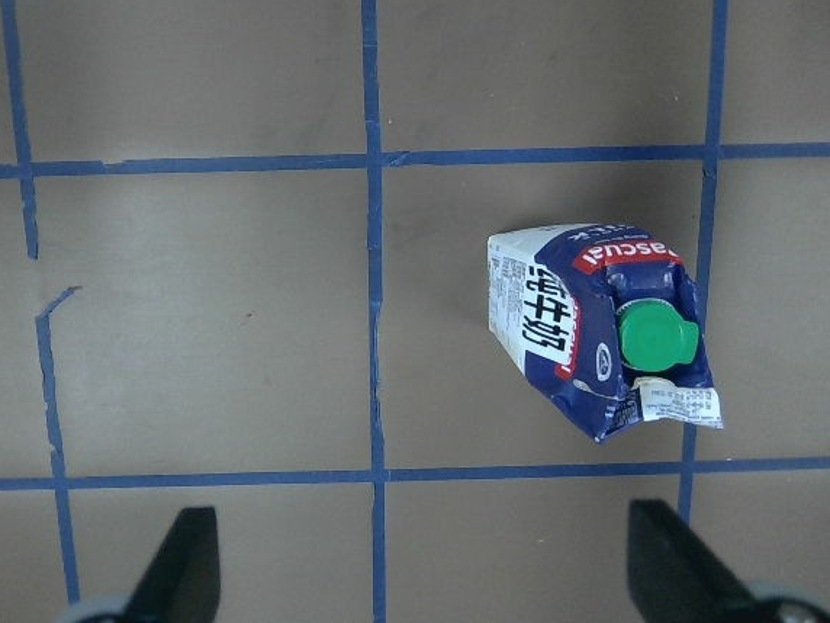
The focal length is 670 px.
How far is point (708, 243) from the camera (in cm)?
48.8
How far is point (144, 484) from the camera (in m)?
0.520
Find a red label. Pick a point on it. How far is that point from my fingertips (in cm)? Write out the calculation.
Where the fingertips would meet: at (419, 522), depth ≈ 16.0 cm
Red label: at (592, 259), depth ≈ 32.2 cm
Forward = object depth - fingertip depth = 32.2 - 16.0 = 16.2 cm
Right of the fingertips ≈ 9.4 cm
Down from the fingertips ≈ -6.5 cm
Straight-line distance = √(forward² + right² + down²) = √(16.2² + 9.4² + (-6.5)²) = 19.8 cm
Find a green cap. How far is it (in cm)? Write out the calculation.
Location: (658, 339)
Opposite edges: (620, 335), (698, 335)
Apparent size = 698 - 620 = 78 px
Actual size ≈ 3.5 cm
Distance = focal length · actual size / apparent size = 670 · 3.5 / 78 = 30.1 cm
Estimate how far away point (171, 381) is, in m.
0.505
